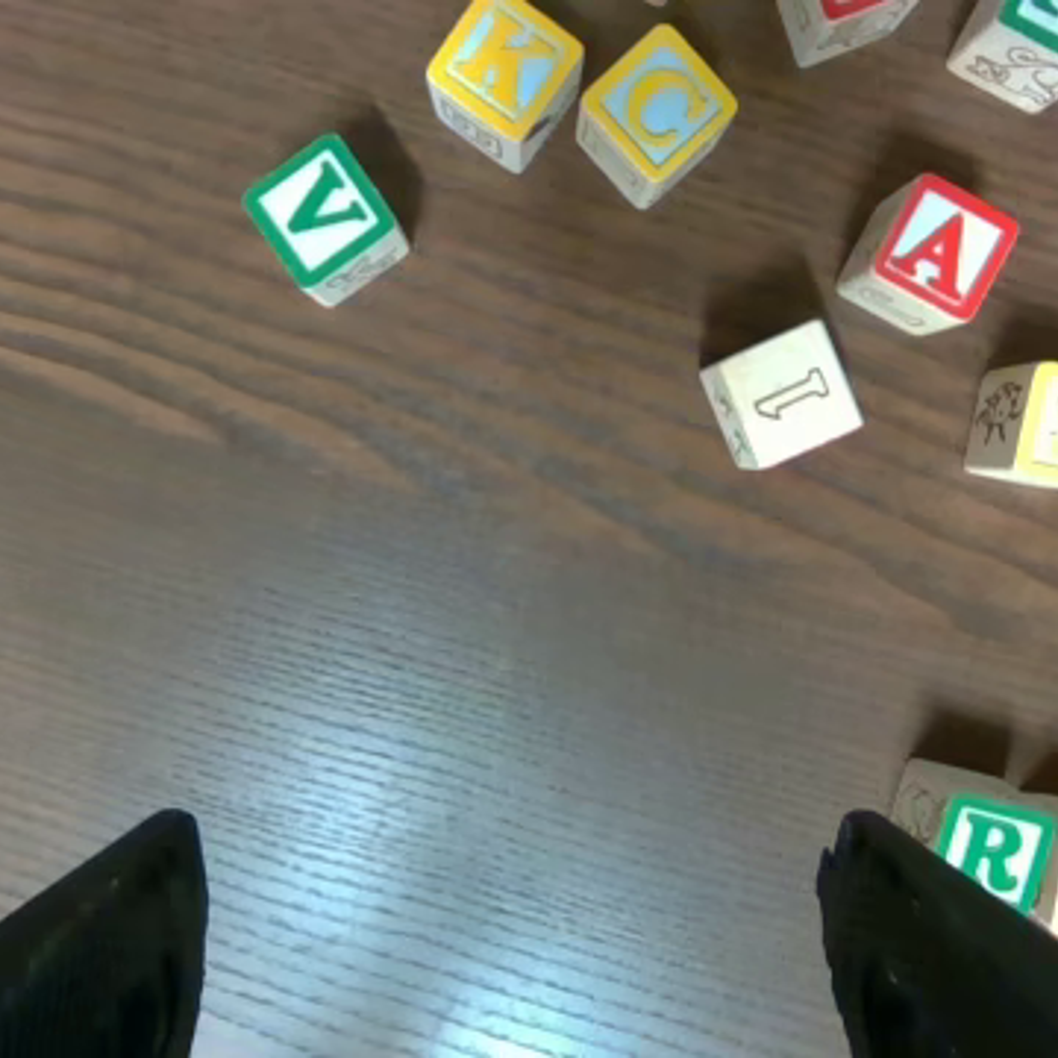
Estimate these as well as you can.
Give me the width of the pale block seen at x=777, y=386, please. Use centimeters. No need to be exact. The real-world width of the pale block seen at x=777, y=386 is close to 3 cm.
Calculate the distance from the cube seen at x=659, y=104 to the pale block seen at x=777, y=386. Use centimeters. No need to be exact. The pale block seen at x=777, y=386 lies at a distance from the cube seen at x=659, y=104 of about 8 cm.
